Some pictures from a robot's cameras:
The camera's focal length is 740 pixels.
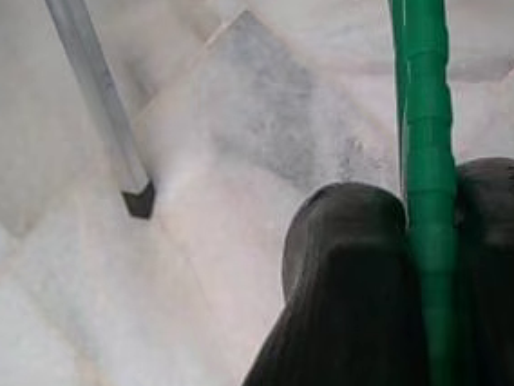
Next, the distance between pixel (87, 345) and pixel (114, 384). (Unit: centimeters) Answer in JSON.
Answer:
{"estimate_cm": 4.8}
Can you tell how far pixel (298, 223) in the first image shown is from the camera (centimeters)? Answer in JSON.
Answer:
{"estimate_cm": 9.5}
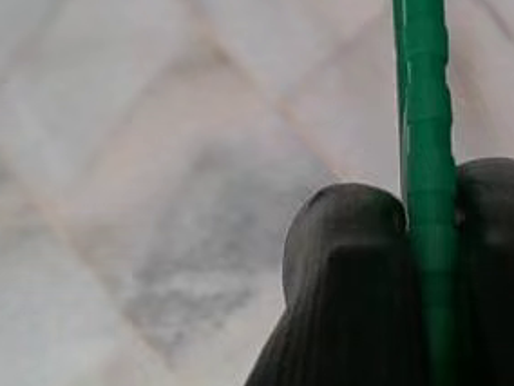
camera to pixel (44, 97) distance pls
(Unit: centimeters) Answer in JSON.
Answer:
{"estimate_cm": 81.2}
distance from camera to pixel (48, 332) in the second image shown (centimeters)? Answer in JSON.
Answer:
{"estimate_cm": 77.7}
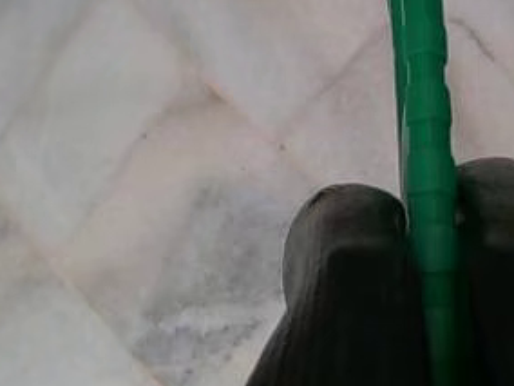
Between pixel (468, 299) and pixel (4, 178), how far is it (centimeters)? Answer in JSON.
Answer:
{"estimate_cm": 82.9}
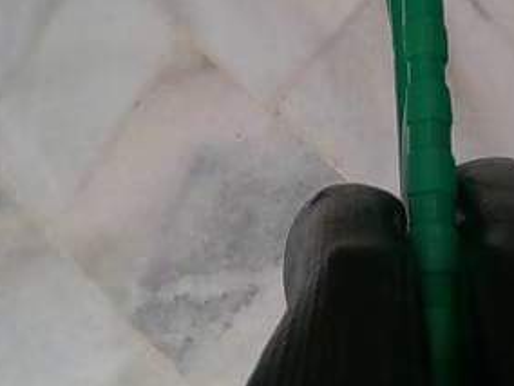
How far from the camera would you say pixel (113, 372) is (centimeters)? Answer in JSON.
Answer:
{"estimate_cm": 76.1}
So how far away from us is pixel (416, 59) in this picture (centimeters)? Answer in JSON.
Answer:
{"estimate_cm": 8.1}
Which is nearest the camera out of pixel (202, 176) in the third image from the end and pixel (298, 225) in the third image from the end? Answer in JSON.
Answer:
{"estimate": "pixel (298, 225) in the third image from the end"}
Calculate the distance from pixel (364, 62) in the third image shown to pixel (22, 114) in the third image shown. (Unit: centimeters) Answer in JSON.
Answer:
{"estimate_cm": 38.6}
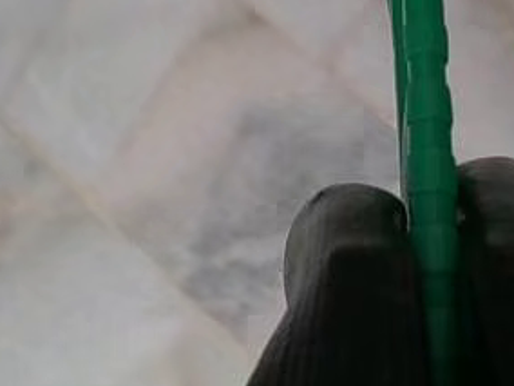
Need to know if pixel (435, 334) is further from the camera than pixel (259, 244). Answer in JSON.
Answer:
{"estimate": false}
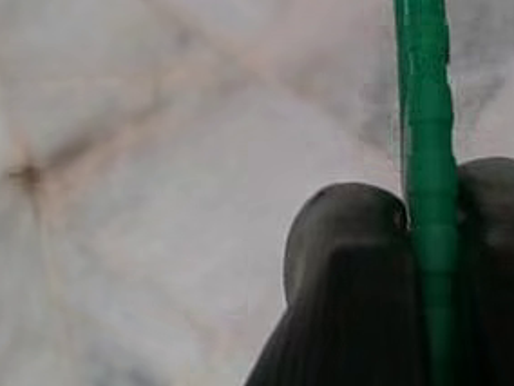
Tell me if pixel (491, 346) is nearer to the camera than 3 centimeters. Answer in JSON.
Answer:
{"estimate": false}
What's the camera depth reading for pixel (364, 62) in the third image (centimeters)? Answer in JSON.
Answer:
{"estimate_cm": 69.5}
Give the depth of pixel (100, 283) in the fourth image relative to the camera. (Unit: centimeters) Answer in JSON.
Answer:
{"estimate_cm": 77.2}
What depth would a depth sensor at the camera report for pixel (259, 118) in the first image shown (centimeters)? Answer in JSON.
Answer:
{"estimate_cm": 71.9}
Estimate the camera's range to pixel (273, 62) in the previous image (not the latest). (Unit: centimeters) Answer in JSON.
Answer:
{"estimate_cm": 69.2}
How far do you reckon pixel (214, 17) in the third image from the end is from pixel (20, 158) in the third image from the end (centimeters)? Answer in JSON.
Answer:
{"estimate_cm": 25.7}
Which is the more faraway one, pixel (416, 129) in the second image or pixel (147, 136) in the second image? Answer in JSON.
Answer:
{"estimate": "pixel (147, 136) in the second image"}
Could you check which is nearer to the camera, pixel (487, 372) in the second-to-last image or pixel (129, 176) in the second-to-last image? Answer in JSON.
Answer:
{"estimate": "pixel (487, 372) in the second-to-last image"}
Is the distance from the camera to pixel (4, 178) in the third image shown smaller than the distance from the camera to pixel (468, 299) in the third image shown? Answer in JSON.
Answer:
{"estimate": false}
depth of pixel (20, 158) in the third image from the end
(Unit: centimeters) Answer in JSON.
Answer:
{"estimate_cm": 81.8}
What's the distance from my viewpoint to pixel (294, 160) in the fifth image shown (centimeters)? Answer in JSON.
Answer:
{"estimate_cm": 68.5}
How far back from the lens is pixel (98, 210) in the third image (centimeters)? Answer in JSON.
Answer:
{"estimate_cm": 79.1}
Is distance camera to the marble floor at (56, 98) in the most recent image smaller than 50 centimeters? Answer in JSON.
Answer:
{"estimate": false}
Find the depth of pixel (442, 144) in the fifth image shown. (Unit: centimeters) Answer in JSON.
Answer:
{"estimate_cm": 7.8}
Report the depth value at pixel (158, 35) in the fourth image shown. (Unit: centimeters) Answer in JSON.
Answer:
{"estimate_cm": 76.3}
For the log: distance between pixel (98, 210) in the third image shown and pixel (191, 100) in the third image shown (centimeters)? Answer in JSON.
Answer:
{"estimate_cm": 14.9}
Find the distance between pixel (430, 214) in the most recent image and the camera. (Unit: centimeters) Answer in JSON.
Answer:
{"estimate_cm": 7.5}
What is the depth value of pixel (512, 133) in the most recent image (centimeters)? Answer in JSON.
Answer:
{"estimate_cm": 62.5}
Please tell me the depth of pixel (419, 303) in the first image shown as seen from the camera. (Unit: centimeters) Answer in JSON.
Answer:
{"estimate_cm": 6.8}
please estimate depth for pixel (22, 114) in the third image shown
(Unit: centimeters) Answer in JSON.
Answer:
{"estimate_cm": 84.5}
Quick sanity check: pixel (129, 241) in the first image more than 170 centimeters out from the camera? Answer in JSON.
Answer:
{"estimate": false}
